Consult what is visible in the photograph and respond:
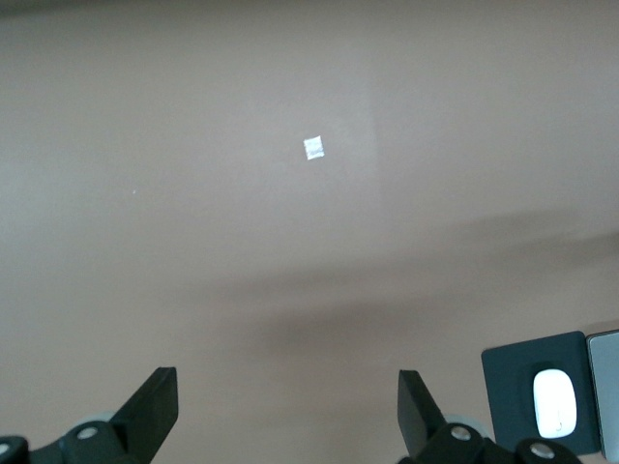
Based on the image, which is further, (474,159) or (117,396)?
(117,396)

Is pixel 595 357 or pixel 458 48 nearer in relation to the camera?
pixel 458 48

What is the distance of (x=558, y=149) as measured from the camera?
1.808 ft

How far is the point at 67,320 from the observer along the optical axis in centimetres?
59.4

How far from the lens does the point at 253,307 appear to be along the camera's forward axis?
0.59 meters

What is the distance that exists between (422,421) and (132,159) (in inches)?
22.50

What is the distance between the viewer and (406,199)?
0.56m

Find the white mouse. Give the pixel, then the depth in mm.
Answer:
(554, 403), 578 mm

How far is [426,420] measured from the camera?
0.11 meters

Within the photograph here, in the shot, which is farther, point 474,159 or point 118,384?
point 118,384

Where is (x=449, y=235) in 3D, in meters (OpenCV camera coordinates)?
(0.208, -0.001, 0.569)

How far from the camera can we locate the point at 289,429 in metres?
0.61

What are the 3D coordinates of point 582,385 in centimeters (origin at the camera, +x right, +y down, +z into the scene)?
(42.6, 23.5, 58.6)

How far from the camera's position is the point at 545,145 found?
0.55m

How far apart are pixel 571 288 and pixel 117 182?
28.17 inches

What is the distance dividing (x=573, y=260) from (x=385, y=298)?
0.29 meters

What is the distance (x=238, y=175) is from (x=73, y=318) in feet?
1.15

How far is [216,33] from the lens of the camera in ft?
1.78
